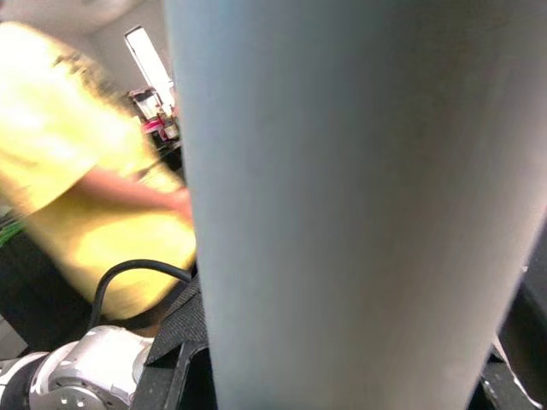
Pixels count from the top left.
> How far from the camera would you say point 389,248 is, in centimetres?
4.6 centimetres from the camera.
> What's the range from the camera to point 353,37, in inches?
Maybe 1.5 inches.
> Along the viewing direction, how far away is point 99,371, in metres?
It's about 0.239 metres away.
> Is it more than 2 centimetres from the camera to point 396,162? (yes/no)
yes
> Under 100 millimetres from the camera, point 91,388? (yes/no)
no
